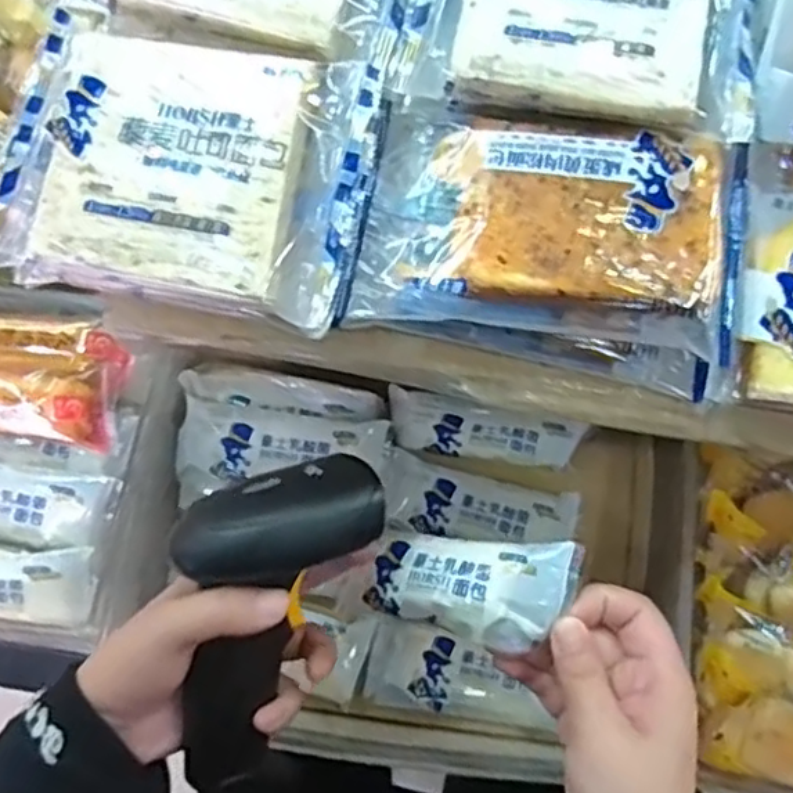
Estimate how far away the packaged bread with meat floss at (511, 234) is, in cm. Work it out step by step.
Opposite edges: (371, 201), (726, 282)
Actual size ≈ 15.0 cm
Apparent size = √((726 − 371)² + (282 − 201)²) = 364 px
Focal length ≈ 810 px
Distance = focal length × actual size / apparent size = 810 × 15.0 / 364 = 33.4 cm
